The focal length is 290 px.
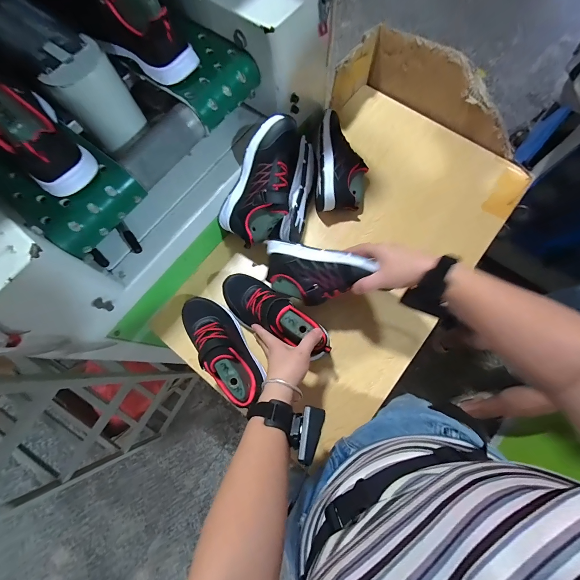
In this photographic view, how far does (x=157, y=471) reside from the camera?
1203 mm

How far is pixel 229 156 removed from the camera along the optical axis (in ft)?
1.81

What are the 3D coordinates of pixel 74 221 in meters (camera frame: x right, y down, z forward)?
(-0.302, -0.096, 0.400)

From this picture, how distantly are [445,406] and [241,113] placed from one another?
1.31 metres

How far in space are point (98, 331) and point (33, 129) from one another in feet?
0.99

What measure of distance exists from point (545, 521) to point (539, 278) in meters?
1.28

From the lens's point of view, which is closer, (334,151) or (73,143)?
(73,143)

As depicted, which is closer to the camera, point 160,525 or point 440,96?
point 440,96

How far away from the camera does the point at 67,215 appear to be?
0.40 metres

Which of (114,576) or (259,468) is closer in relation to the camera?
(259,468)

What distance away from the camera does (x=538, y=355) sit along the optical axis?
1.046 feet

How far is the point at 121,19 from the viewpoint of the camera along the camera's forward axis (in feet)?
1.30

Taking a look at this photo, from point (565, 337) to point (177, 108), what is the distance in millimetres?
596

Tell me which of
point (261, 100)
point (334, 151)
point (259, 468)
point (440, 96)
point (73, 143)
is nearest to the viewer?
point (259, 468)

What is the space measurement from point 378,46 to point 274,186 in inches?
18.46

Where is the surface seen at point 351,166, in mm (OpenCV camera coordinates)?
(133, -265, 614)

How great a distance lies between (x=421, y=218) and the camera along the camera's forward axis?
63.9 centimetres

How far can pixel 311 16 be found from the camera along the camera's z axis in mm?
454

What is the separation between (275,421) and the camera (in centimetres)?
37.1

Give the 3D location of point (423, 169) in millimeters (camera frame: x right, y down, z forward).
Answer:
(316, -287, 677)

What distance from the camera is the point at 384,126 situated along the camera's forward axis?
0.70 metres

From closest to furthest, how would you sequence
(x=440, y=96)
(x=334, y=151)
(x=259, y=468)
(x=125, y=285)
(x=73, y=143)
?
(x=259, y=468) → (x=73, y=143) → (x=125, y=285) → (x=334, y=151) → (x=440, y=96)

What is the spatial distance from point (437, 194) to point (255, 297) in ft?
1.58
